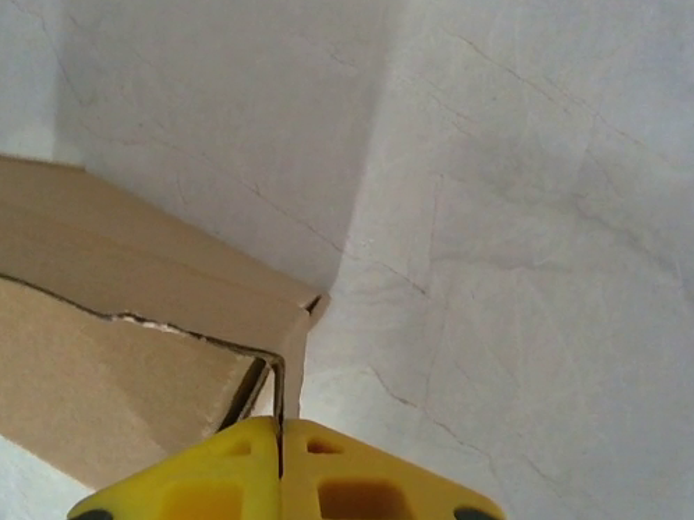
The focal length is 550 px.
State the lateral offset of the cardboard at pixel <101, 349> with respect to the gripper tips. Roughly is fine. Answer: 0.04 m to the left.
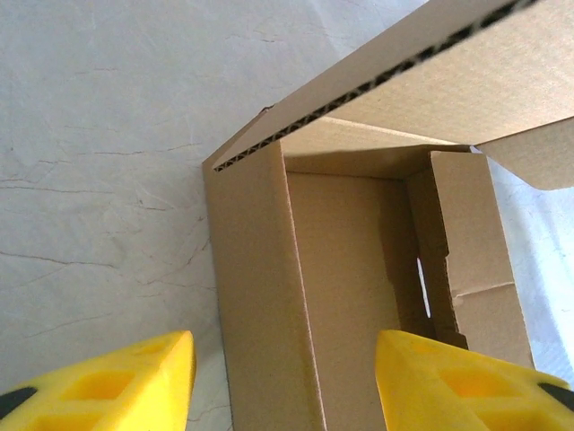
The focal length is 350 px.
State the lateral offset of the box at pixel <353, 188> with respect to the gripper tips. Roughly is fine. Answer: 0.04 m to the right.
